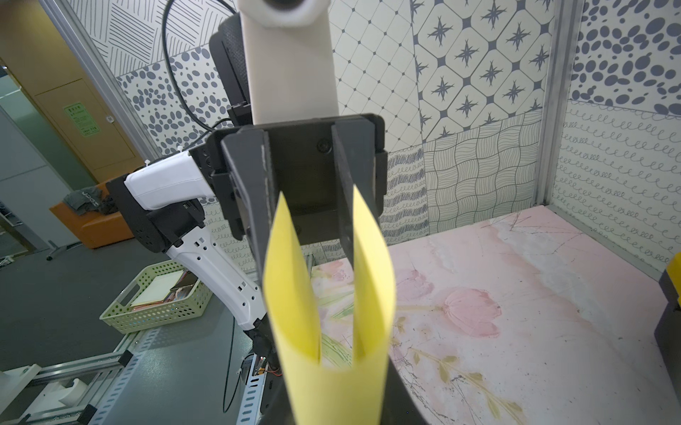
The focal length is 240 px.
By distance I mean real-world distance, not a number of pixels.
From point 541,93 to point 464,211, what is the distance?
0.340m

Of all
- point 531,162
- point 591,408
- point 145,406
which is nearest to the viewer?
point 591,408

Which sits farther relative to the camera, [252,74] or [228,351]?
[228,351]

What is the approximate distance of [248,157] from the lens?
0.331 feet

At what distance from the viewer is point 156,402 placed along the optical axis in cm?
53.2

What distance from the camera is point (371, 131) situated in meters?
0.114

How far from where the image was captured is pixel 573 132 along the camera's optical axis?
1.916 ft

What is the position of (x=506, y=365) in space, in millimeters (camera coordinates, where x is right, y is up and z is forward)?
(294, -257, 414)

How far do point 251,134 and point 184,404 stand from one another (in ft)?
2.145

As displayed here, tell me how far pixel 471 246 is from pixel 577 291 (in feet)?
0.698

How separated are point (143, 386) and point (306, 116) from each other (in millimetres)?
769

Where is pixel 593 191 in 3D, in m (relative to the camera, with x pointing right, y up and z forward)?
(0.618, 0.035, 0.572)

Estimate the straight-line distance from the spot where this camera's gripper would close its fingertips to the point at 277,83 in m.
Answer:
0.120

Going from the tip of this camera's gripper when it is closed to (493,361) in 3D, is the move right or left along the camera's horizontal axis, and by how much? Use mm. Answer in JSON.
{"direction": "right", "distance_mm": 278}

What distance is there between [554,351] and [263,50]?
589mm

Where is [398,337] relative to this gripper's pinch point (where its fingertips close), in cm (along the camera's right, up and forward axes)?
(12.9, -20.7, 41.0)

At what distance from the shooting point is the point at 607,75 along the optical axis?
48.1 centimetres

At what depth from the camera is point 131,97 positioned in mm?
567

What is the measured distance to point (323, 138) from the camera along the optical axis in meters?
0.125

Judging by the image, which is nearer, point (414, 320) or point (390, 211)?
point (414, 320)

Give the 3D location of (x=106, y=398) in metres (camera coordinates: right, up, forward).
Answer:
(-0.556, -0.429, 0.572)

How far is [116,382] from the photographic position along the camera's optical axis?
23.67 inches

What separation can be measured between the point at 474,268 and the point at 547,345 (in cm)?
19.1

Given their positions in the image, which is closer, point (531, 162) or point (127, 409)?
point (127, 409)

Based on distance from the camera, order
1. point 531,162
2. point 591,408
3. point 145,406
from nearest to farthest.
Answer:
point 591,408 → point 145,406 → point 531,162

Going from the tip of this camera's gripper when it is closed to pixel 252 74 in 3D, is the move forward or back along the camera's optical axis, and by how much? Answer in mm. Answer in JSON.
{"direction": "forward", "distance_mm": 29}

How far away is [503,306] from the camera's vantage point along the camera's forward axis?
49.4 cm
